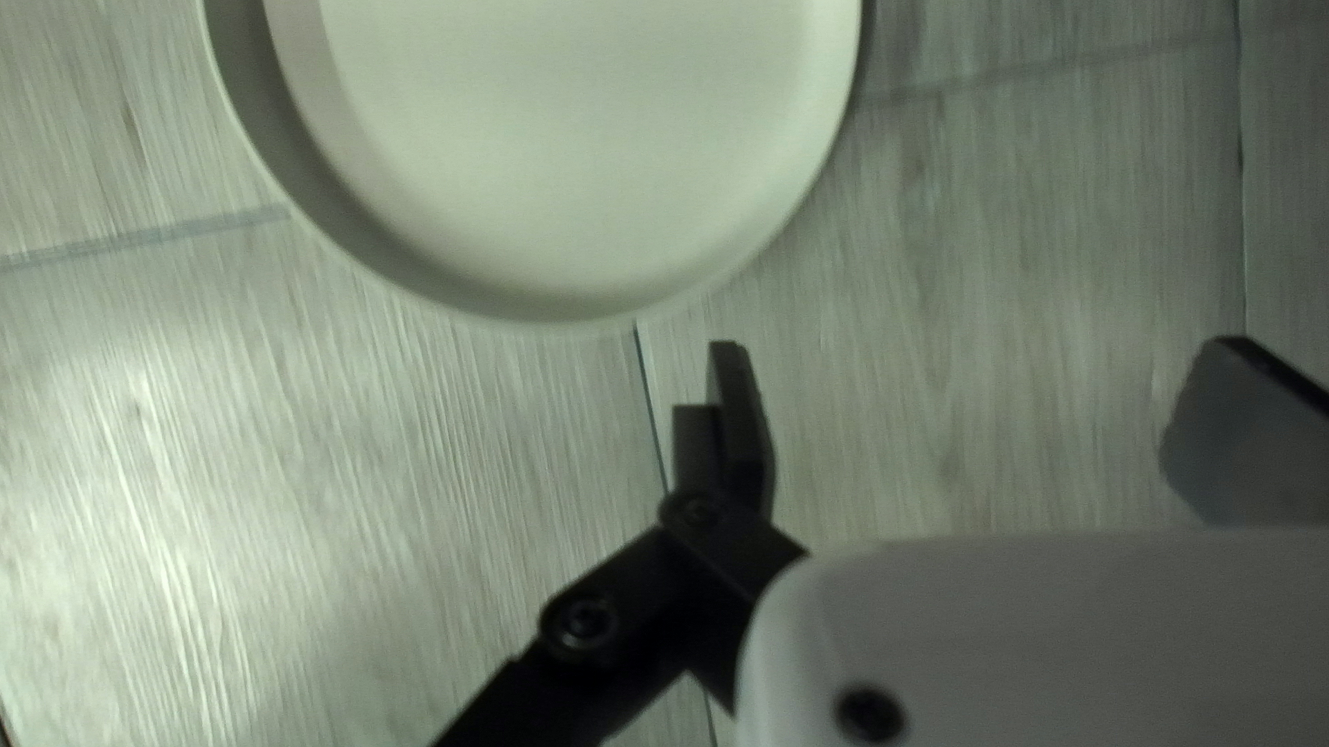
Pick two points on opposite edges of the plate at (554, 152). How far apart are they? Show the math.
True size ≈ 22.5 cm
Opposite edges: (263, 161), (824, 161)
Size in the image = 824 - 263 = 561 px
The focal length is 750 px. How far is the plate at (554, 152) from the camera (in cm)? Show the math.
Depth = focal length × true size / size in the image = 750 × 22.5 / 561 = 30.1 cm
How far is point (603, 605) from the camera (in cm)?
10.0
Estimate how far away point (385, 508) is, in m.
0.339
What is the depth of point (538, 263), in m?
0.325
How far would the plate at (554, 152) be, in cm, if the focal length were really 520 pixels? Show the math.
Depth = focal length × true size / size in the image = 520 × 22.5 / 561 = 20.9 cm
